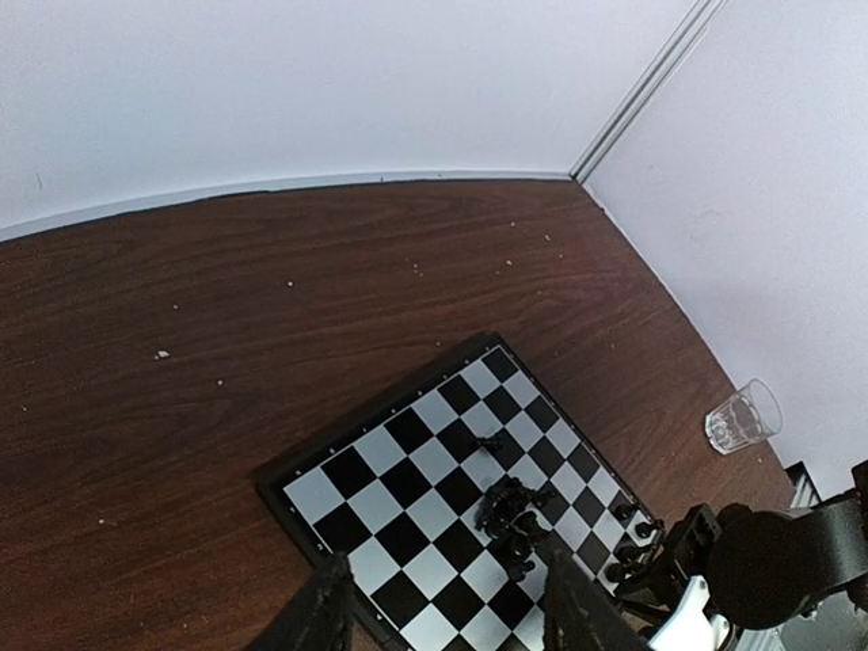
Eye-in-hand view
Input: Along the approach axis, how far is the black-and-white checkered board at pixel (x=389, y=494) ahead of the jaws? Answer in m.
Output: about 0.186 meters
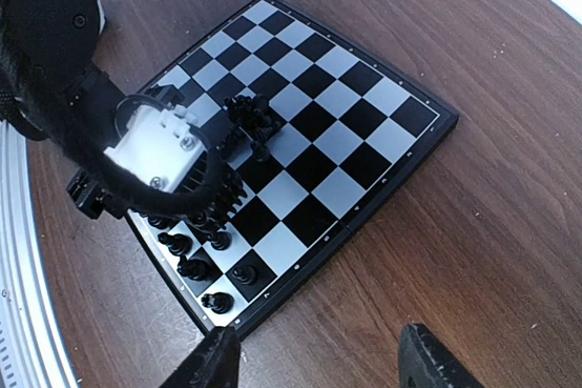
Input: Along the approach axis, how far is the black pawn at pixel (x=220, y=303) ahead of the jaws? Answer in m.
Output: about 0.122 meters
